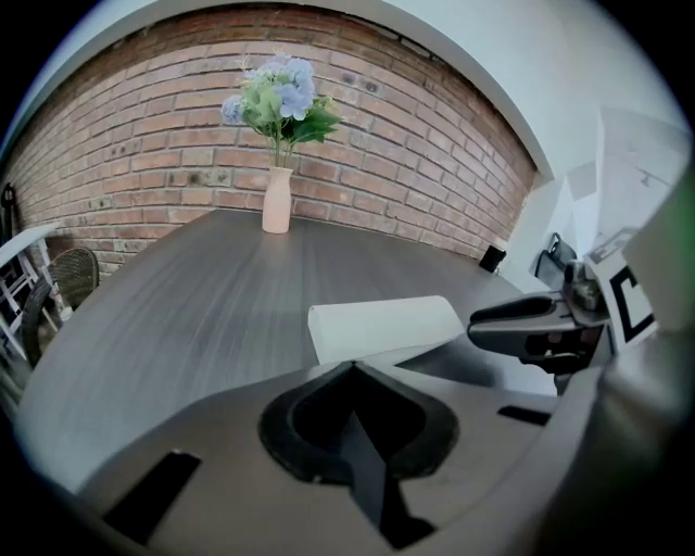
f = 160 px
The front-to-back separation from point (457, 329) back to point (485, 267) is 0.471 m.
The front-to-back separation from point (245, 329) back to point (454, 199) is 0.432 m.
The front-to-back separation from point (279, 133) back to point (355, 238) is 0.198 m.
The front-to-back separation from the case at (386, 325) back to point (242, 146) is 0.193 m.
